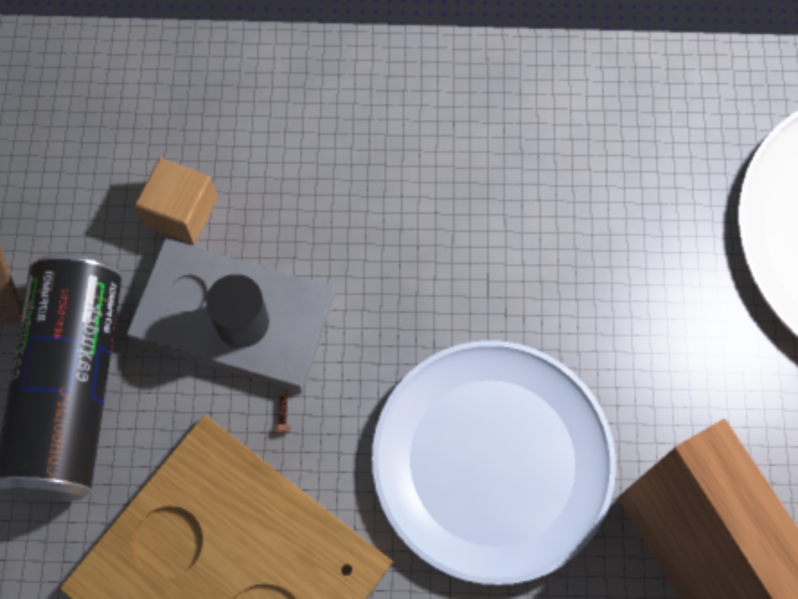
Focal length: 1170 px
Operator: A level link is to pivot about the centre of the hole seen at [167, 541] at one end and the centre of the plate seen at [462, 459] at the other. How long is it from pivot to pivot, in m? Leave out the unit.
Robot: 0.19
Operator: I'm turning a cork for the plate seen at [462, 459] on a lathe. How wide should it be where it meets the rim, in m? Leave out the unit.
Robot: 0.13
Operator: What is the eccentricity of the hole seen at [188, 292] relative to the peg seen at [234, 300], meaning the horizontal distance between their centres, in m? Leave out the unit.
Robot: 0.04
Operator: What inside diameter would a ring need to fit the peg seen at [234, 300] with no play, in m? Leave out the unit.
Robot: 0.03
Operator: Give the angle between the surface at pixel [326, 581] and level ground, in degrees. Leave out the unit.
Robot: 0
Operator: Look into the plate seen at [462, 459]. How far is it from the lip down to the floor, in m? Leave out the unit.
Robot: 0.01
